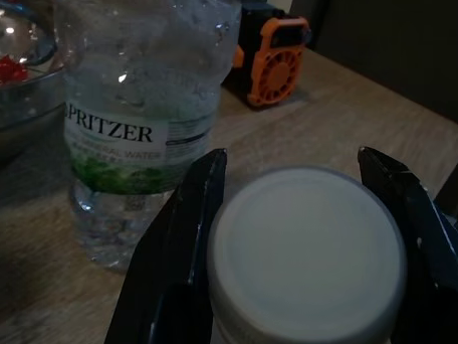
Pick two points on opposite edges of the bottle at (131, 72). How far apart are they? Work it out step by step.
Real size ≈ 5.9 cm
Opposite edges: (65, 72), (226, 72)
Size in the image = 226 − 65 = 161 px
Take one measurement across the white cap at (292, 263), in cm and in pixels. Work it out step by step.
Real size ≈ 3.4 cm
Opposite edges: (208, 263), (405, 263)
Size in the image = 405 − 208 = 197 px
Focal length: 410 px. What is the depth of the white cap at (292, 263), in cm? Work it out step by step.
Distance = focal length × real size ÷ size in the image = 410 × 3.4 ÷ 197 = 7.1 cm
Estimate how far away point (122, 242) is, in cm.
18.8
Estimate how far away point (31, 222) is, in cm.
20.0
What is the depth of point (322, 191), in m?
0.079
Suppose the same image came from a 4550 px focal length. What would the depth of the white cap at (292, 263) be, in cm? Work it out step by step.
Distance = focal length × real size ÷ size in the image = 4550 × 3.4 ÷ 197 = 78.5 cm
